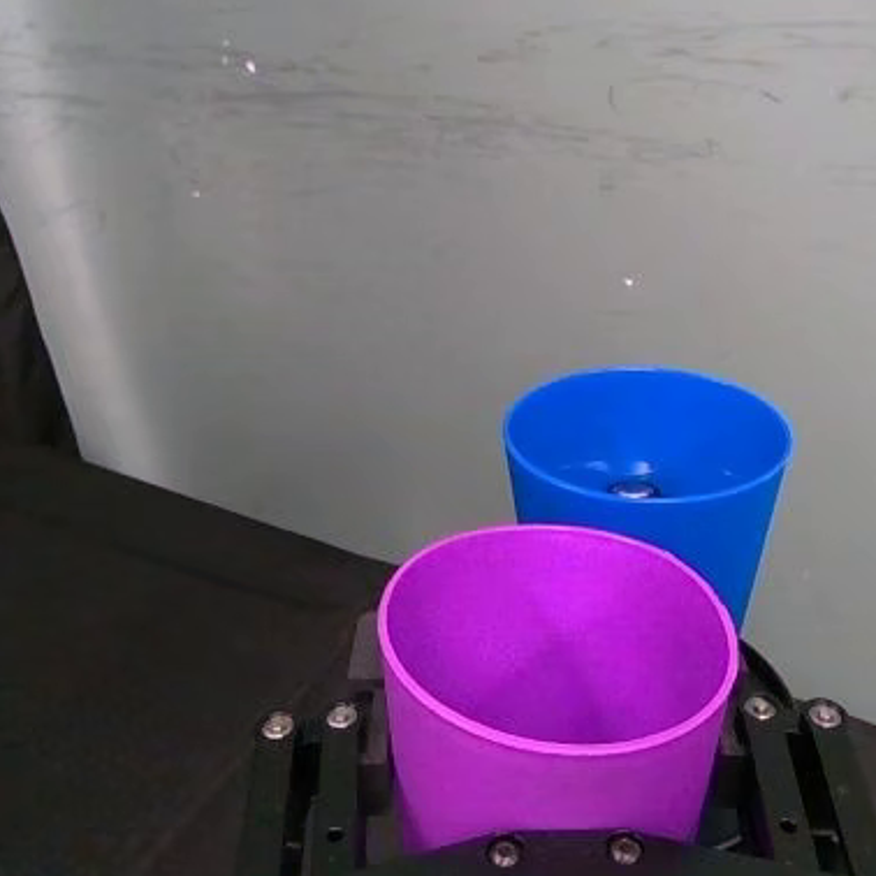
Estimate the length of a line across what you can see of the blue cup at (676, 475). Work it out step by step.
Physical size ≈ 6.5 cm
Edge pixels: (519, 401), (770, 520)
Size in pixels = √((770 - 519)² + (520 - 401)²) = 278 px
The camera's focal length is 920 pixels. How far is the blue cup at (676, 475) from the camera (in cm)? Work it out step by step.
Depth = focal length × physical size / size in pixels = 920 × 6.5 / 278 = 21.5 cm
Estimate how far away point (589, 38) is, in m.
0.583
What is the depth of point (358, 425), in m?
0.839
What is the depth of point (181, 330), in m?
0.910
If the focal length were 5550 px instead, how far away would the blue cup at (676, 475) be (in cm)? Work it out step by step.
Depth = focal length × physical size / size in pixels = 5550 × 6.5 / 278 = 129.8 cm
